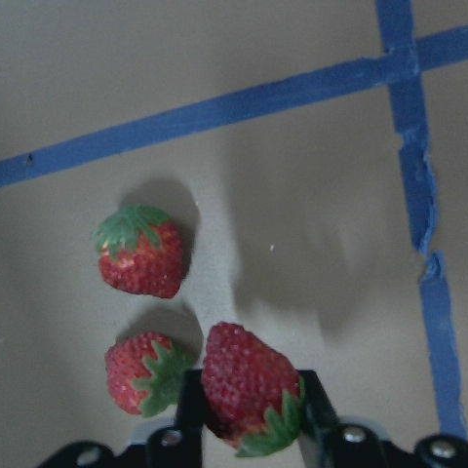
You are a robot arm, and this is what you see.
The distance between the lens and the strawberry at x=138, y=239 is 15.1 centimeters.
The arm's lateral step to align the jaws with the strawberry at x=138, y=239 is 3.7 centimeters left.
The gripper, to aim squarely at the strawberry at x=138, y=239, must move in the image up.
